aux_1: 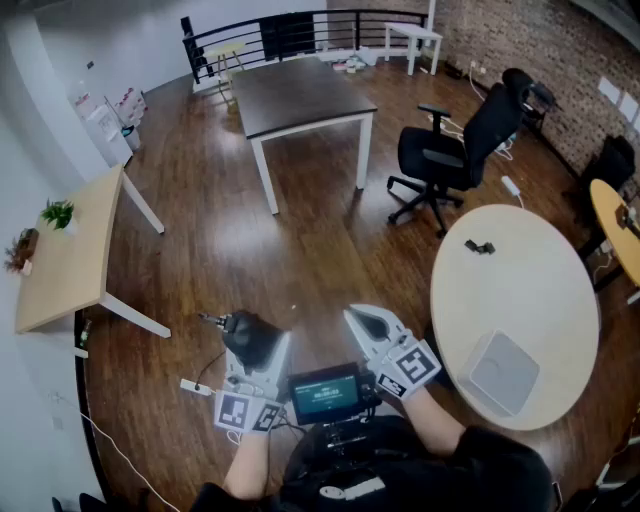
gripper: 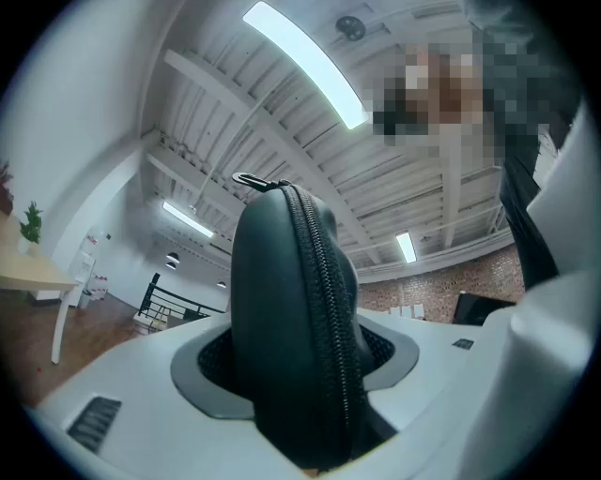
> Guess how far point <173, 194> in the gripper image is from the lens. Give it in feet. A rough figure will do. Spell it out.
nine feet
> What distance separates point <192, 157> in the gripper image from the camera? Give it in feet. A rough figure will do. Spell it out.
six feet
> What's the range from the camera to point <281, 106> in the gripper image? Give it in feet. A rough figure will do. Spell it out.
four feet
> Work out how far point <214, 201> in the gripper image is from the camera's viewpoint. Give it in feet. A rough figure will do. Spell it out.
seven feet
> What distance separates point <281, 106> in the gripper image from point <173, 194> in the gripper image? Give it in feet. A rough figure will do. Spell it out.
eleven feet
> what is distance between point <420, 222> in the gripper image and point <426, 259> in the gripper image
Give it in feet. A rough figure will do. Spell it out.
four feet
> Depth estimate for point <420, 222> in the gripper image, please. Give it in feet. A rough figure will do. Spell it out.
eight feet
